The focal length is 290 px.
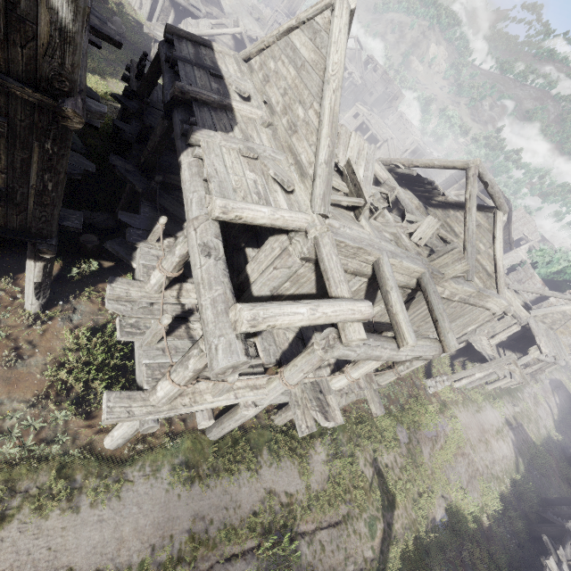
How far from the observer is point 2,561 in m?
4.62

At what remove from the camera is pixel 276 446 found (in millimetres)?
8555

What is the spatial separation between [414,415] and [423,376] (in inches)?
157

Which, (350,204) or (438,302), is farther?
(438,302)

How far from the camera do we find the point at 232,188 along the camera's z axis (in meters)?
5.68

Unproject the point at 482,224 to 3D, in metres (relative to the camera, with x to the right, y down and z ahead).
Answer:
(11.16, -3.47, 16.20)

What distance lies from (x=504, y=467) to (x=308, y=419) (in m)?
18.7

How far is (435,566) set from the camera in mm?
10109

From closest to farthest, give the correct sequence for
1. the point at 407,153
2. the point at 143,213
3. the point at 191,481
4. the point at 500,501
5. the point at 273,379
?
the point at 273,379 → the point at 191,481 → the point at 143,213 → the point at 500,501 → the point at 407,153

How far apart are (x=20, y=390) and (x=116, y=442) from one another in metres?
2.28

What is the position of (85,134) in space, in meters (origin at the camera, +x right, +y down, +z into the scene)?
(-9.07, -6.84, 12.92)

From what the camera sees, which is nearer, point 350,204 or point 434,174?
point 350,204

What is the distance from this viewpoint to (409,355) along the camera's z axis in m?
7.20

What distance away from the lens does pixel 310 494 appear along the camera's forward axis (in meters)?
8.52

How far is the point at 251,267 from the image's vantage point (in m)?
7.42

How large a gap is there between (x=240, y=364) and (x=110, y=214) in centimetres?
843

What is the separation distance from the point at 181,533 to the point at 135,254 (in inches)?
250

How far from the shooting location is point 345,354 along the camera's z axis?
5602 mm

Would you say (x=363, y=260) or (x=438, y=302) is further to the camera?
(x=438, y=302)

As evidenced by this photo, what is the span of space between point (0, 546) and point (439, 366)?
2141 cm

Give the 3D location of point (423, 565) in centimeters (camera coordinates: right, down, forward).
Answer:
(470, 953, 973)

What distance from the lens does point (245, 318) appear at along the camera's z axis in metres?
3.90

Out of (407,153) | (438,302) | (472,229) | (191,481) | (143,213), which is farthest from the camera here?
(407,153)
